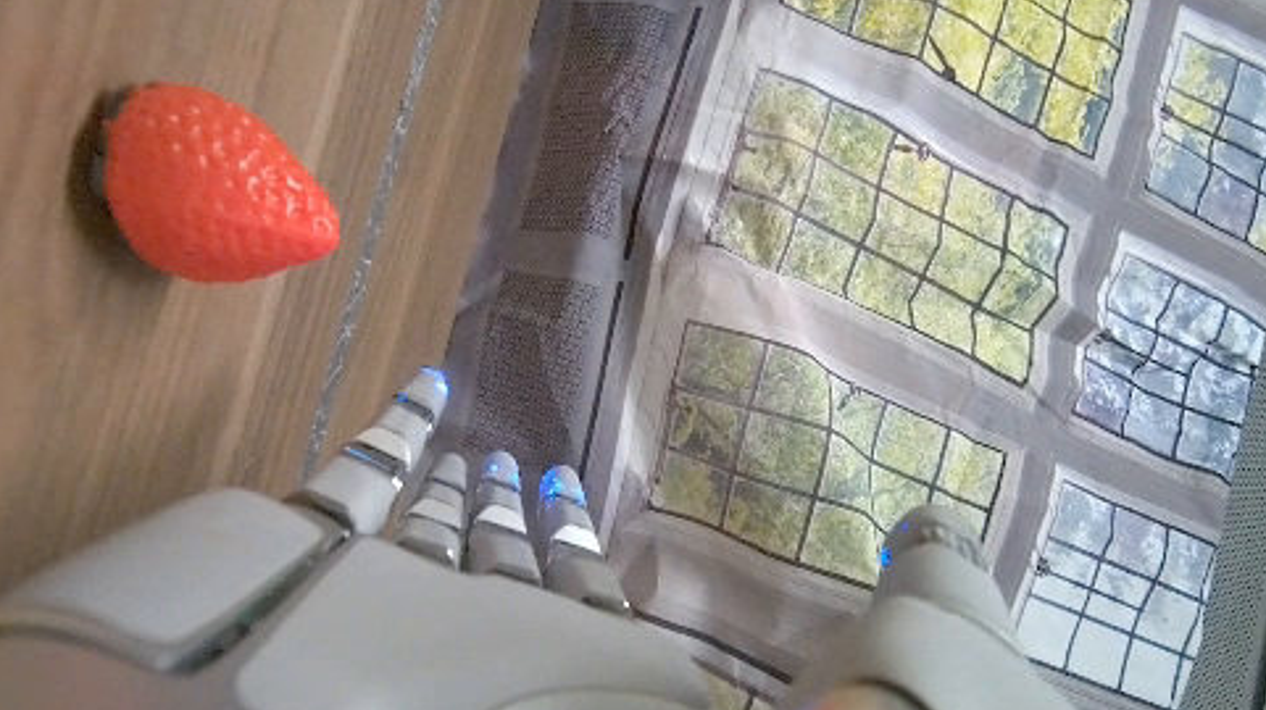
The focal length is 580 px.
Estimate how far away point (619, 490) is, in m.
0.551
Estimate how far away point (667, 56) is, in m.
0.534
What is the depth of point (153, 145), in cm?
12.7
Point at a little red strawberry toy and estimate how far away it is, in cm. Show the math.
Position in the image: (211, 182)
Endpoints: (130, 249), (270, 129)
Apparent size = √((270 − 130)² + (249 − 129)²) = 184 px
True size ≈ 4.2 cm
Depth = focal length × true size / apparent size = 580 × 4.2 / 184 = 13.2 cm
